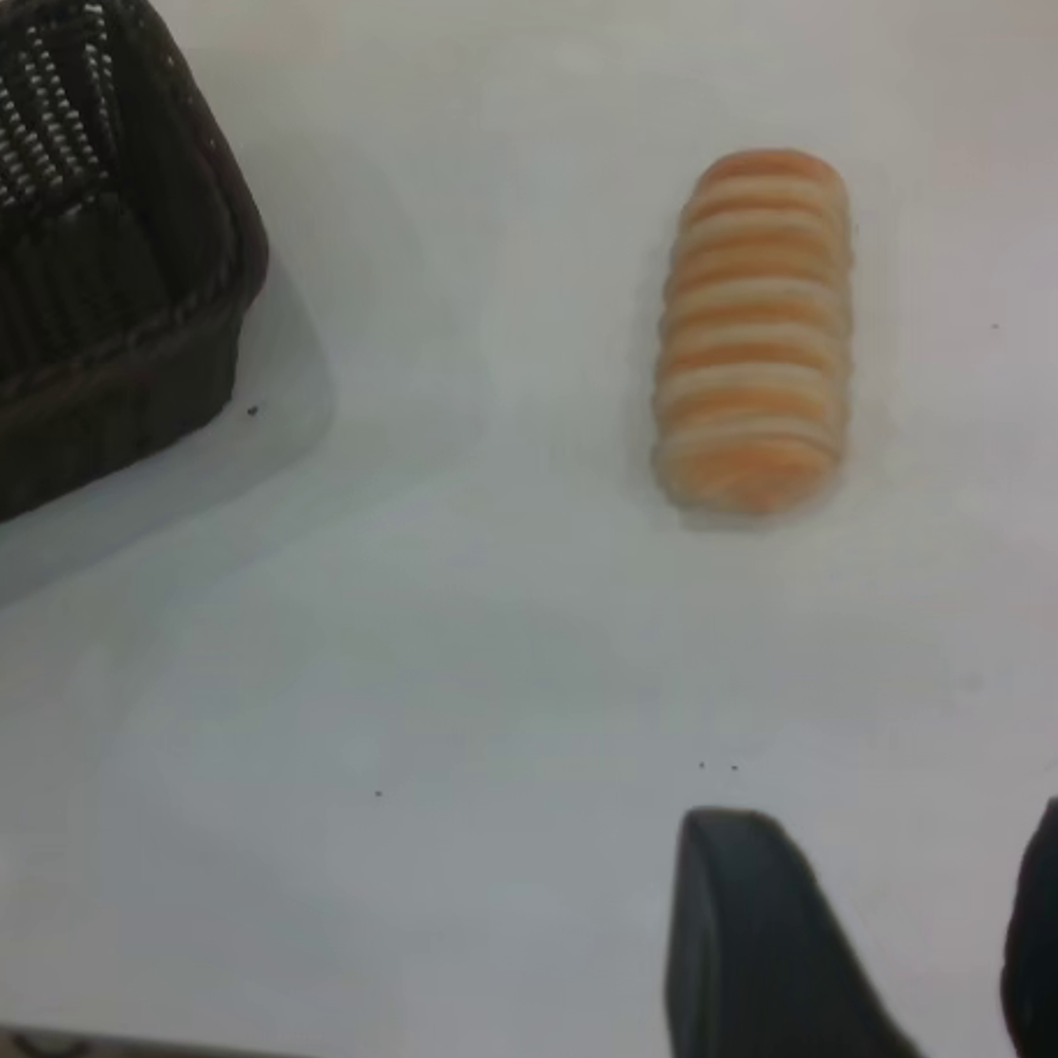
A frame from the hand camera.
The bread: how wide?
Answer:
6.3 centimetres
